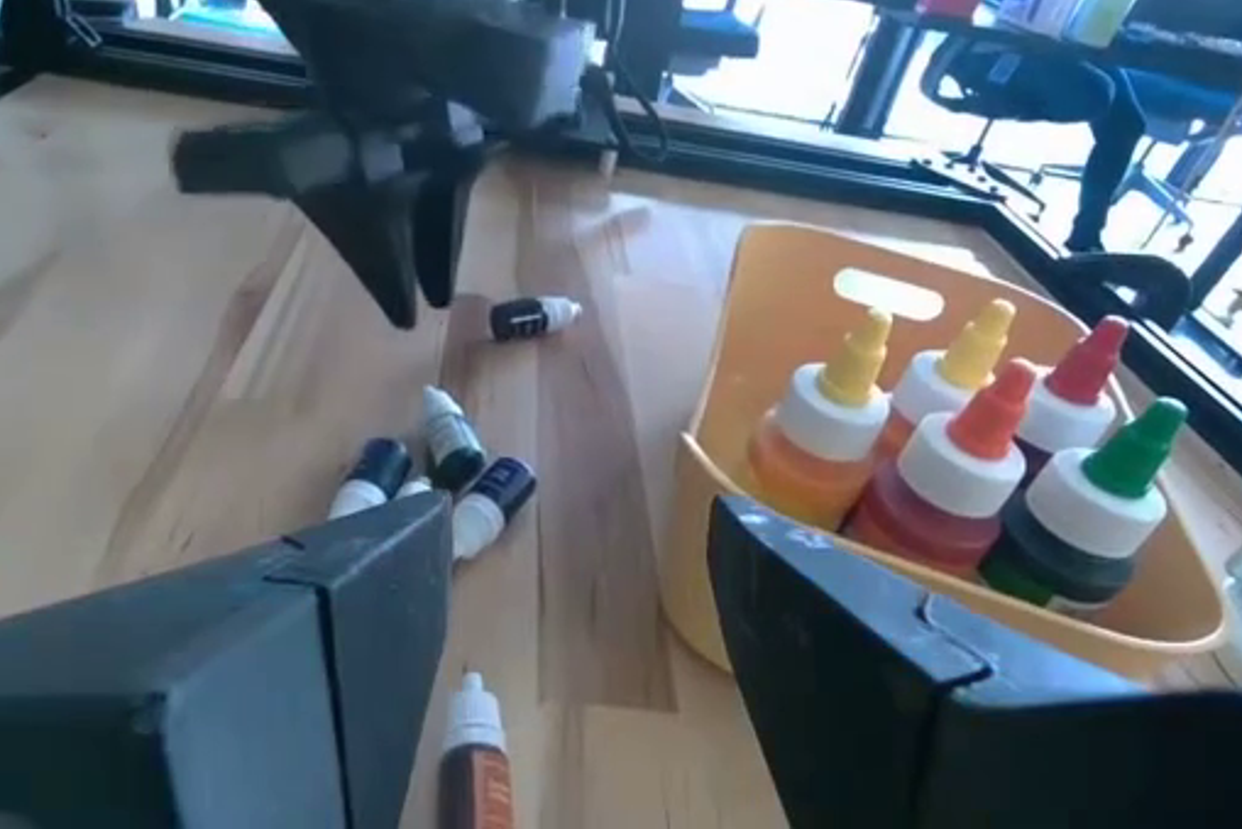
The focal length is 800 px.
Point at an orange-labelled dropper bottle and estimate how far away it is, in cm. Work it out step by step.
Position in the image: (812, 438)
Edge pixels: (788, 390), (878, 434)
Size in pixels = √((878 − 788)² + (434 − 390)²) = 100 px
Physical size ≈ 2.7 cm
Depth = focal length × physical size ÷ size in pixels = 800 × 2.7 ÷ 100 = 21.6 cm
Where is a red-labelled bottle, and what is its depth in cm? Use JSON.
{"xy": [927, 512], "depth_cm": 21.0}
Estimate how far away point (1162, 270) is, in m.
0.517
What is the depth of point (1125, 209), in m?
2.987
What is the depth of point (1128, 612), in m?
0.220
